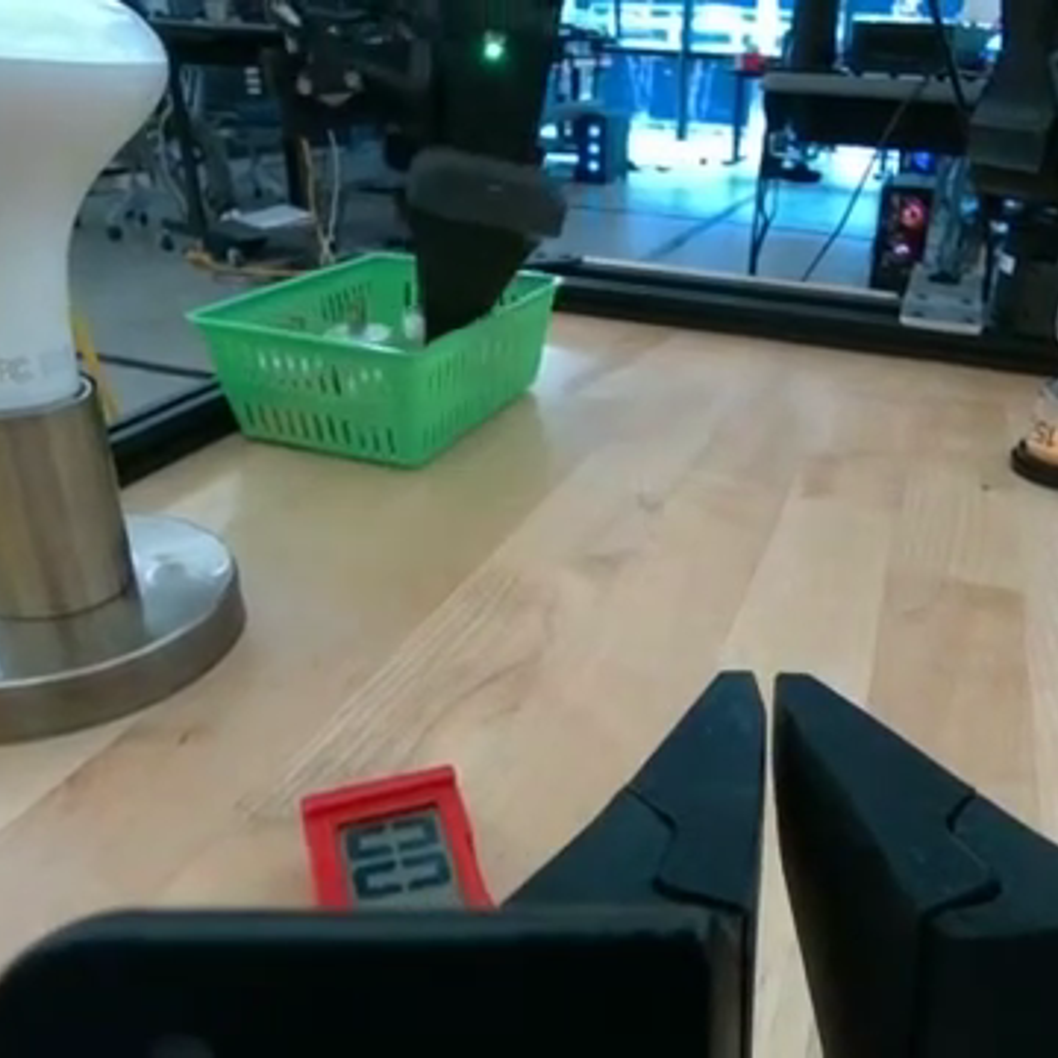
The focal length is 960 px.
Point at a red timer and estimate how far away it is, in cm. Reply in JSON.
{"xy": [386, 827], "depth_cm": 21.0}
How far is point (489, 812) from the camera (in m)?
0.232
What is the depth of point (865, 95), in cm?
93.8
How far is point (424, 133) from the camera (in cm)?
37.6
